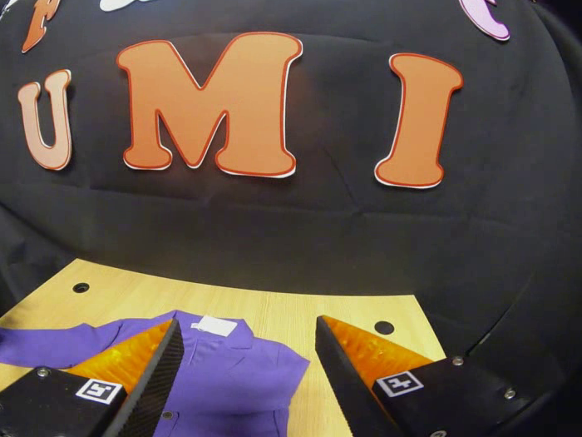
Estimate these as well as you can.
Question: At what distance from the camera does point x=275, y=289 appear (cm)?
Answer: around 71 cm

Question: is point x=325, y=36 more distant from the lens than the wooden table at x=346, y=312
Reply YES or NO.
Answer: NO

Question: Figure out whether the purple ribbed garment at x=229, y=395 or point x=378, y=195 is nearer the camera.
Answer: the purple ribbed garment at x=229, y=395

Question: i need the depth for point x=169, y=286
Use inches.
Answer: around 27 in

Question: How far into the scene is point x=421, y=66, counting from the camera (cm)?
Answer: around 37 cm

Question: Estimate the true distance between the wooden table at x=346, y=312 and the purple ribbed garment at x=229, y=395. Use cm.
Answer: around 40 cm

